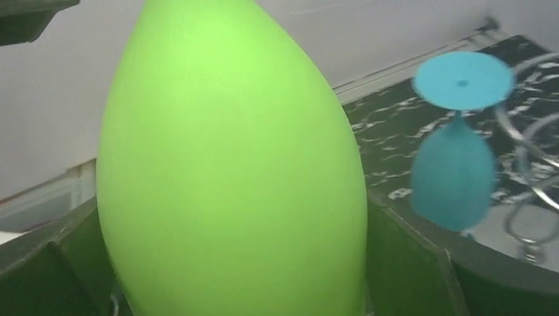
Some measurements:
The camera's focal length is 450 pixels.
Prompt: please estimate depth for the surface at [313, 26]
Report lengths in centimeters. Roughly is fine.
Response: 75 centimeters

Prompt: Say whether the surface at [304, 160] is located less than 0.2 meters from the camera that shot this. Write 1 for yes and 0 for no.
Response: 1

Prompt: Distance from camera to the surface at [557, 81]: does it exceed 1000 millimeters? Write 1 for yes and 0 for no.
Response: 0

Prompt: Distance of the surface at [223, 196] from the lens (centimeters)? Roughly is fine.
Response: 9 centimeters

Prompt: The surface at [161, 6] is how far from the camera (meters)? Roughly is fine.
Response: 0.09 meters

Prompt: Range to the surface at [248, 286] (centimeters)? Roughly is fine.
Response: 10 centimeters

